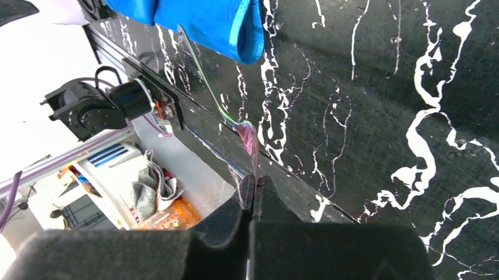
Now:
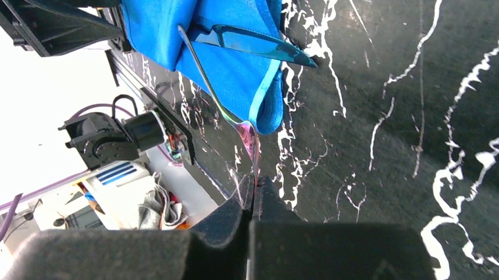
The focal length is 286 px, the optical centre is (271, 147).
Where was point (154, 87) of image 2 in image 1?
[137, 55]
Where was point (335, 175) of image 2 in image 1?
[320, 96]
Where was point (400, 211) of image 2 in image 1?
[384, 116]
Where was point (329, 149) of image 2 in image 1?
[312, 69]
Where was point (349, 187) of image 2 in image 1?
[334, 105]
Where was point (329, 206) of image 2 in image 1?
[317, 134]
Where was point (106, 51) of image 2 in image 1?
[84, 26]
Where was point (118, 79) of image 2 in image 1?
[99, 55]
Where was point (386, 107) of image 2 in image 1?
[363, 1]
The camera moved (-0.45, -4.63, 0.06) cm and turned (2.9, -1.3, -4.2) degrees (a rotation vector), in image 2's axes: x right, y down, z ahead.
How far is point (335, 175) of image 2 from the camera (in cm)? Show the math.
In image 1: (320, 96)
Lens distortion: small
With the camera's turn undone = (320, 96) rotated by (-2.9, 1.3, 4.2) degrees = (329, 115)
Disparity in y = 115 - 175 = -60 px
Pixels from centre = 115 - 147 = -32 px
Depth = (focal length * move down - pixels from centre * move ahead) / disparity = (286 * (-4.63) - (-32) * 0.06) / (-60) = (-1324.18 - (-1.92)) / (-60) = -1322.26 / (-60) = 22.0 cm
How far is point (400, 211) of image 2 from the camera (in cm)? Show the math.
In image 1: (384, 116)
Lens distortion: small
With the camera's turn undone = (384, 116) rotated by (-2.9, 1.3, 4.2) degrees = (393, 139)
Disparity in y = 139 - 211 = -72 px
Pixels from centre = 139 - 147 = -8 px
Depth = (focal length * move down - pixels from centre * move ahead) / disparity = (286 * (-4.63) - (-8) * 0.06) / (-72) = (-1324.18 - (-0.48)) / (-72) = -1323.7 / (-72) = 18.4 cm
